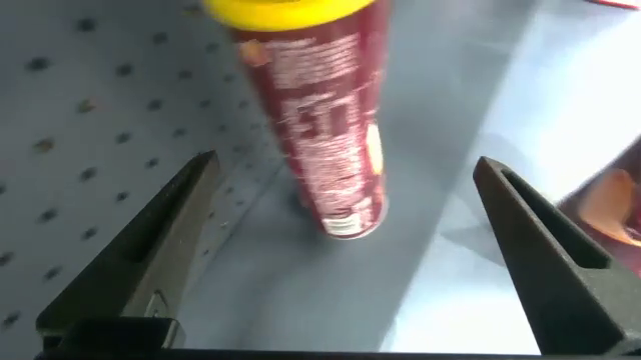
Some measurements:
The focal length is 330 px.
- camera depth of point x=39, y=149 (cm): 14
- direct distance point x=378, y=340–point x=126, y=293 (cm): 20
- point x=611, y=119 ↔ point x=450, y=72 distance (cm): 15
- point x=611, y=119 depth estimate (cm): 30
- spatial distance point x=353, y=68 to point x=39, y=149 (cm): 14
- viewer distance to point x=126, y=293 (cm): 7
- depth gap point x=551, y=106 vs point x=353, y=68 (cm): 19
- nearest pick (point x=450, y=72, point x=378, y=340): point x=378, y=340
